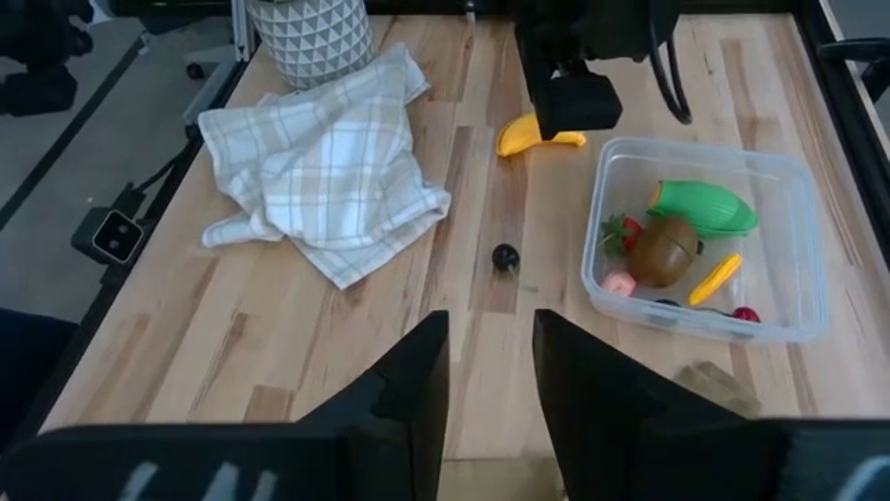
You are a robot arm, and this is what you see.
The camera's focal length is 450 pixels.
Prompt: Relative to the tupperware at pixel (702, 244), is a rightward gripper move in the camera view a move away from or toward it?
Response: toward

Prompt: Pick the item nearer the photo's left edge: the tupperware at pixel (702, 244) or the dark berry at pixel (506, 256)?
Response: the dark berry

